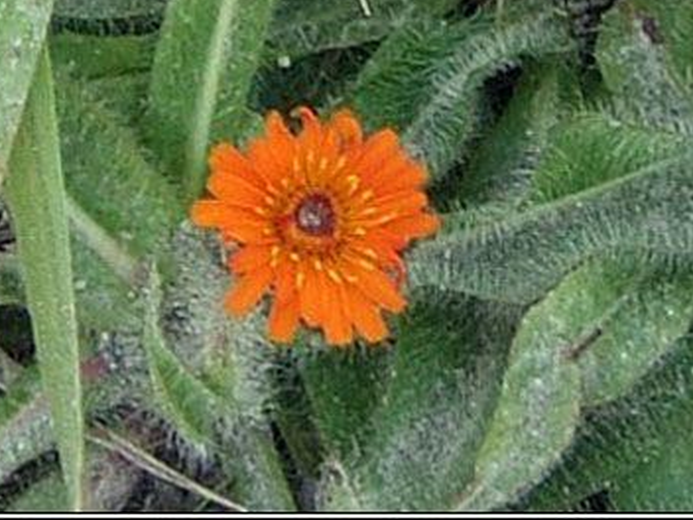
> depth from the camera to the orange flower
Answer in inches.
Approximately 11.1 in
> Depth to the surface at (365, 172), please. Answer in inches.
Approximately 11.3 in
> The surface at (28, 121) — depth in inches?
Approximately 10.8 in
